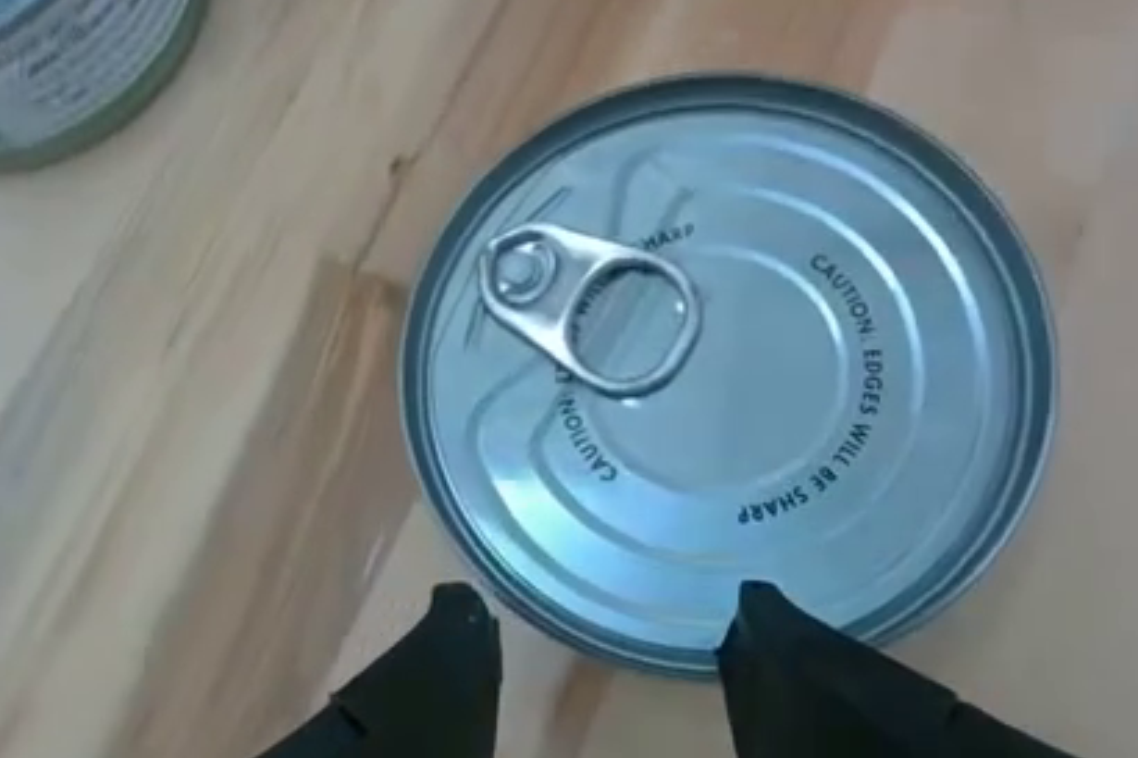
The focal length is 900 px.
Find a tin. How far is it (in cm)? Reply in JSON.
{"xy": [728, 354], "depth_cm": 12.6}
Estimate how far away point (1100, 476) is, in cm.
13.2
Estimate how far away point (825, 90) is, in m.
0.129
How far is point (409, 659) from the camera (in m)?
0.083
